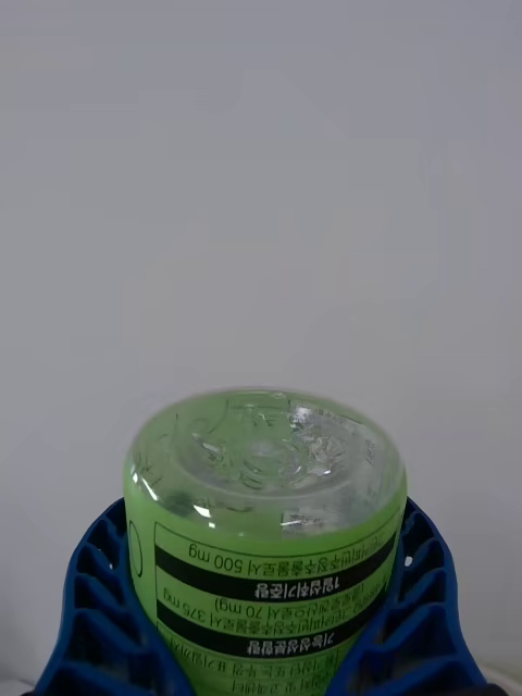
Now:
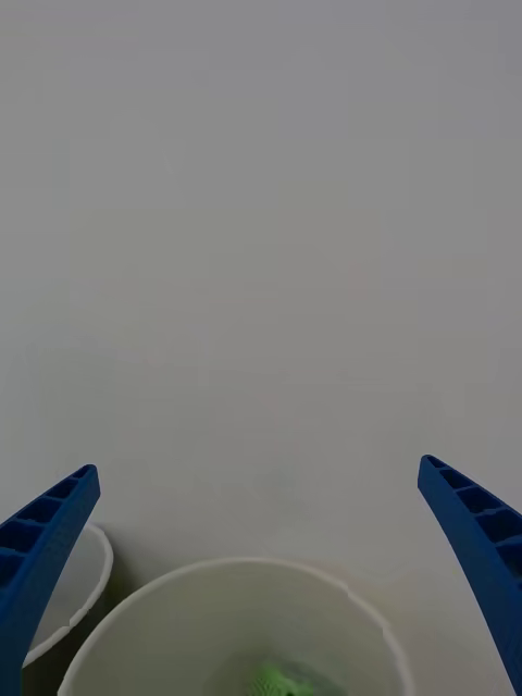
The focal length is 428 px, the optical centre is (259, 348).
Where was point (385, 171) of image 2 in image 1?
[455, 274]
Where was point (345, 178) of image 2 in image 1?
[412, 291]
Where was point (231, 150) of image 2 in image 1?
[286, 289]
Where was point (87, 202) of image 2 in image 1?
[171, 363]
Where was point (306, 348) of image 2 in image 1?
[420, 465]
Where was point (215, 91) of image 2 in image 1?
[255, 238]
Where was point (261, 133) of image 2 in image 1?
[311, 266]
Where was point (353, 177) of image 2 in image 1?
[421, 288]
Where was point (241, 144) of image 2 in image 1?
[295, 281]
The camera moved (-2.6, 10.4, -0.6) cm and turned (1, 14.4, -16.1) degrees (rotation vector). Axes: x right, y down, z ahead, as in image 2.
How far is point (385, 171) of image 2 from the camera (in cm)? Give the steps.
In image 1: (455, 274)
Lens distortion: small
Without the rotation = (455, 274) rotated by (-1, -14.4, 16.1) degrees = (347, 325)
Shift in y = 325 - 171 = 154 px
Pixels from centre = 325 - 348 = -23 px
Depth = (focal length * move down - pixels from centre * move ahead) / shift = (428 * 10.4 - (-23) * (-0.6)) / 154 = (4451.2 - 13.8) / 154 = 4437.4 / 154 = 28.8 cm
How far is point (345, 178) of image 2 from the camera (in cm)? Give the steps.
In image 1: (412, 291)
Lens distortion: small
Without the rotation = (412, 291) rotated by (-1, -14.4, 16.1) degrees = (308, 329)
Shift in y = 329 - 178 = 151 px
Pixels from centre = 329 - 348 = -19 px
Depth = (focal length * move down - pixels from centre * move ahead) / shift = (428 * 10.4 - (-19) * (-0.6)) / 151 = (4451.2 - 11.4) / 151 = 4439.8 / 151 = 29.4 cm
